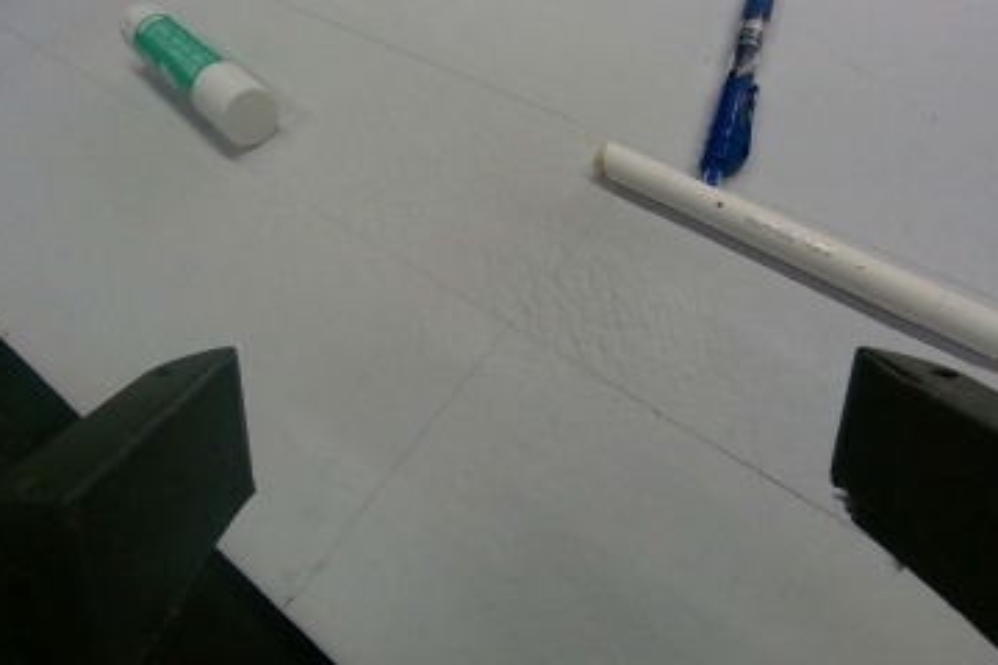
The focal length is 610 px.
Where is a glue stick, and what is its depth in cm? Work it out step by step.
Pixel: (200, 73)
Edge pixels: (180, 92), (216, 54)
Size in the image = √((216 - 180)² + (92 - 54)²) = 52 px
Physical size ≈ 2.2 cm
Distance = focal length × physical size / size in the image = 610 × 2.2 / 52 = 25.8 cm
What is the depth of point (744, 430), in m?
0.179
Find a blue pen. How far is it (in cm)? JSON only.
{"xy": [736, 90], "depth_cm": 23.5}
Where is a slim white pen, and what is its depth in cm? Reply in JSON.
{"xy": [819, 256], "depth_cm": 19.8}
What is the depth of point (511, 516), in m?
0.174
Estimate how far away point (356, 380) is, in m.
0.200
